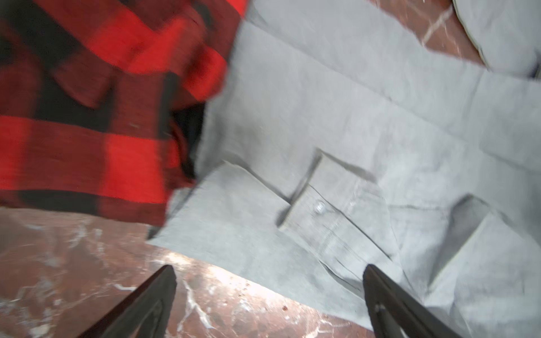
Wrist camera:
The gripper is lined up with the plaid shirt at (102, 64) once it moves 10.3 centimeters to the left and 8.9 centimeters up.
The forward distance from the fingertips along the gripper's pointing direction to the plaid shirt is 7.3 centimeters.
